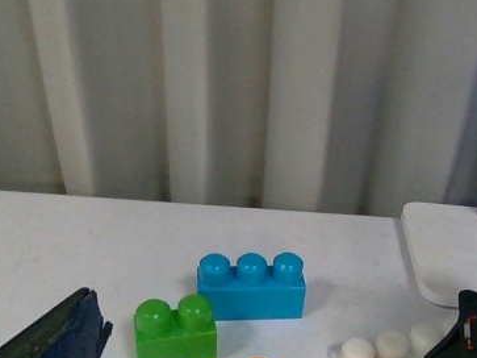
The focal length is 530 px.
1. Suppose the image were accidentally flipped horizontally. Would the blue brick near column 251, row 288 then show up to the right or left of the green brick near column 175, row 340?
[a] left [b] right
a
2. From the camera's perspective, is 'to the left of the blue brick near column 251, row 288' a wrong description of where the green brick near column 175, row 340 is?
[a] yes [b] no
b
